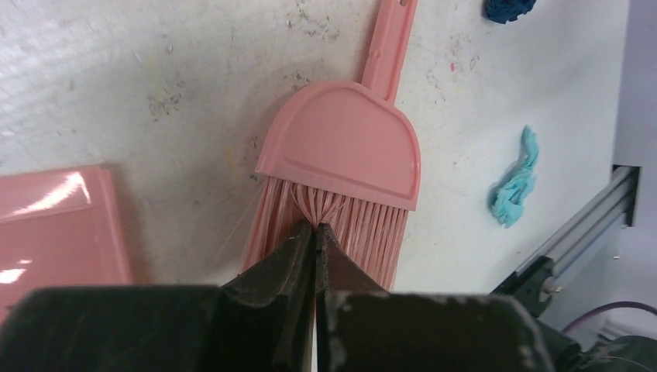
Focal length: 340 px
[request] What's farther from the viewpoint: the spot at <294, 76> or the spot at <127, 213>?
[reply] The spot at <294, 76>.
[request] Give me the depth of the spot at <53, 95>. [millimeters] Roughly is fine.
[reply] 117 mm.
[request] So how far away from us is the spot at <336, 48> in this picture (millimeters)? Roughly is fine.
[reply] 170 mm.
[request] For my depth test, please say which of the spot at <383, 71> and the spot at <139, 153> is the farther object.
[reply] The spot at <383, 71>.
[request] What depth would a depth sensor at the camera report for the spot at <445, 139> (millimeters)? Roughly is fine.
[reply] 231 mm.
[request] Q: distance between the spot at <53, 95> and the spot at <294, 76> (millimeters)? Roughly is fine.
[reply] 96 mm.
